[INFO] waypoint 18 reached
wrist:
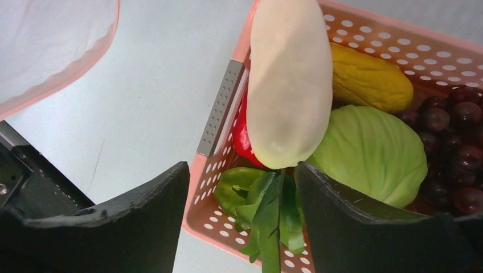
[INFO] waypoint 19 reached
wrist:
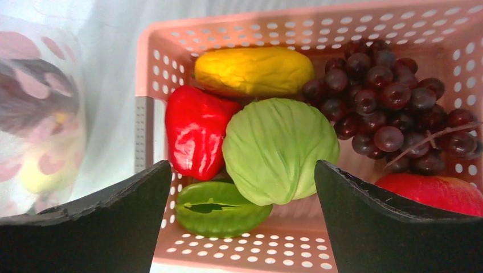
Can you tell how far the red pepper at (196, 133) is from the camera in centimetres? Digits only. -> 22.3
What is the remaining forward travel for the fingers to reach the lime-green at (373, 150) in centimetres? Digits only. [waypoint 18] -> 1.7
